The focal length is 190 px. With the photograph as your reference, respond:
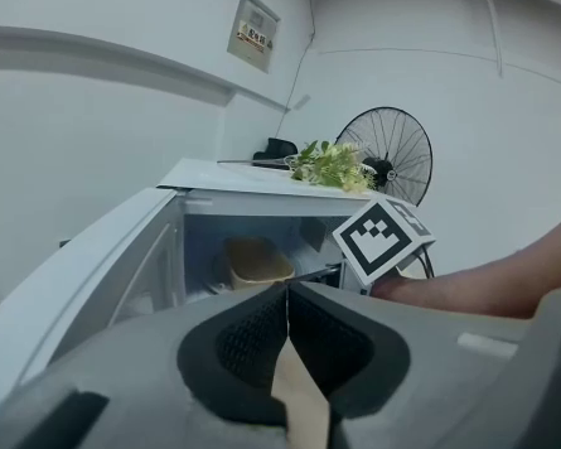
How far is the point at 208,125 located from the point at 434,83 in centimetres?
181.4

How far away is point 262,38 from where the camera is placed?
1.078 metres

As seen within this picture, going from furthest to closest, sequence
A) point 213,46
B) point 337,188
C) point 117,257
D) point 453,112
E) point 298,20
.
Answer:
point 298,20, point 453,112, point 213,46, point 337,188, point 117,257

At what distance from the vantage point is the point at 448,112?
999 millimetres

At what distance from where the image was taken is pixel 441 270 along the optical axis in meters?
1.330

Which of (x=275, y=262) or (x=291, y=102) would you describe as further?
(x=291, y=102)

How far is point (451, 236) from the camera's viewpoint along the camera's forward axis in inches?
48.34

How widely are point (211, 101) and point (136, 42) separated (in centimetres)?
64.0

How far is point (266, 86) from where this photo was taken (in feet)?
4.321

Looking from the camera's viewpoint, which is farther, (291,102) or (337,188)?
(291,102)

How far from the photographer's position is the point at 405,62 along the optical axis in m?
1.040

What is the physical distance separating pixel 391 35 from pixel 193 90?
173.3 centimetres

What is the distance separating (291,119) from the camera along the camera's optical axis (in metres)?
1.730

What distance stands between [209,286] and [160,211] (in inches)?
9.67

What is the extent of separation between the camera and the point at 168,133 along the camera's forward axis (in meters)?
1.034

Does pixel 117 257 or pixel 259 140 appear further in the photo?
pixel 259 140

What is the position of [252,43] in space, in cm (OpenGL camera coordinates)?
(-22.9, 135.2, -104.4)

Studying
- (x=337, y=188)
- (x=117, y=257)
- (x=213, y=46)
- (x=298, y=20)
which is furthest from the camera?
(x=298, y=20)

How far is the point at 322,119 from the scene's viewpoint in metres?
1.605

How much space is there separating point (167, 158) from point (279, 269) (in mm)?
1156

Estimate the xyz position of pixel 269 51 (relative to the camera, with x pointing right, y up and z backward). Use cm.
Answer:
(-11.0, 141.7, -117.8)

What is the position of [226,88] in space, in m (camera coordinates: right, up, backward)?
(-0.423, 1.003, -1.180)

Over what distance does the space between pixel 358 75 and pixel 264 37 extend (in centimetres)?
89.2
